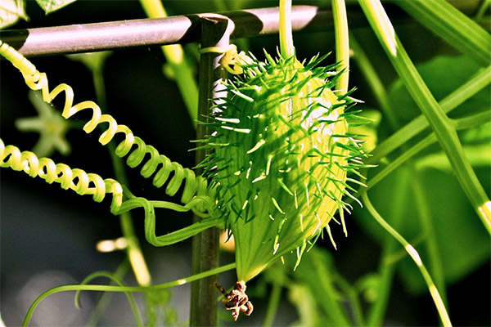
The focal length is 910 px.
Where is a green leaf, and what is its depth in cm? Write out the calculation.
Pixel: (439, 181)
Edge pixels: (423, 291), (446, 57)
Apparent size = sqrt((446 - 423)^2 + (291 - 57)^2) = 235 px
Actual size ≈ 7.7 cm
Distance = focal length * actual size / apparent size = 910 * 7.7 / 235 = 29.8 cm
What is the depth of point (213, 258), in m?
0.204
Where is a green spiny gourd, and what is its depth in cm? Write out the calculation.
Pixel: (279, 159)
Edge pixels: (258, 273), (294, 55)
Apparent size = sqrt((294 - 258)^2 + (273 - 55)^2) = 221 px
Actual size ≈ 4.5 cm
Distance = focal length * actual size / apparent size = 910 * 4.5 / 221 = 18.5 cm
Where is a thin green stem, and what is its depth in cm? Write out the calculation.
Pixel: (122, 178)
Edge pixels: (94, 60), (141, 284)
Apparent size = sqrt((141 - 94)^2 + (284 - 60)^2) = 229 px
Actual size ≈ 6.8 cm
Distance = focal length * actual size / apparent size = 910 * 6.8 / 229 = 27.0 cm
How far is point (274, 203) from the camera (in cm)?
18.2
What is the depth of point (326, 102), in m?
0.186
